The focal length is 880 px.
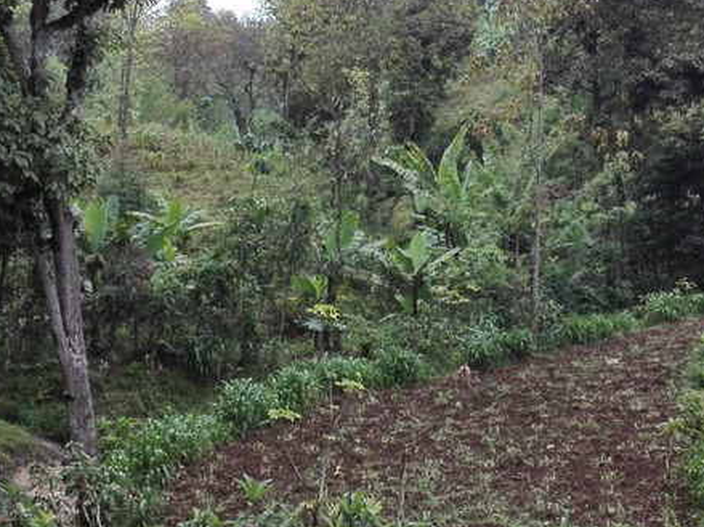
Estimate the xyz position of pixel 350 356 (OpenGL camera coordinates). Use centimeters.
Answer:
(-1, -128, -1246)

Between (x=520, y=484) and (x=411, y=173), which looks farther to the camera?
(x=411, y=173)

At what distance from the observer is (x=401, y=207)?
18.6 meters

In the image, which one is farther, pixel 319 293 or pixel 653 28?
pixel 653 28

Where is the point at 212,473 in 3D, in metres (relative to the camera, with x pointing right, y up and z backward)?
(-1.24, -1.88, -8.11)

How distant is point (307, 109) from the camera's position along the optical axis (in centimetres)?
2441

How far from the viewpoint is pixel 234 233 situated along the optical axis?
1234 cm

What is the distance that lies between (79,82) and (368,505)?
4.68 meters

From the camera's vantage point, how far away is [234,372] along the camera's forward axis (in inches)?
476

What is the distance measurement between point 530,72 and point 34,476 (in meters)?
8.36

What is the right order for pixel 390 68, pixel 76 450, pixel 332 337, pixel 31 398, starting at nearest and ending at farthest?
pixel 76 450
pixel 31 398
pixel 332 337
pixel 390 68

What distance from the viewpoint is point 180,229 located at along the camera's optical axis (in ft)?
44.4

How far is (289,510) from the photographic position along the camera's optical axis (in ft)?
19.2

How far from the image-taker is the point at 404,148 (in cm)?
1787

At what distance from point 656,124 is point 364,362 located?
9.26m

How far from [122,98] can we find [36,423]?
1151 cm

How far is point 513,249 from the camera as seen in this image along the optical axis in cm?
1523

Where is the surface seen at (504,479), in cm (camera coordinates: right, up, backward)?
(130, -182, -751)

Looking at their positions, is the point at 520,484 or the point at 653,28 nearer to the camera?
the point at 520,484

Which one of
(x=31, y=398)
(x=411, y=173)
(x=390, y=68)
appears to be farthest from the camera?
(x=390, y=68)

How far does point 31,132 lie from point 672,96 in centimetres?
1334

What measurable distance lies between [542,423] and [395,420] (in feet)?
5.01

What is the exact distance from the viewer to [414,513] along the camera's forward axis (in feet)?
22.5
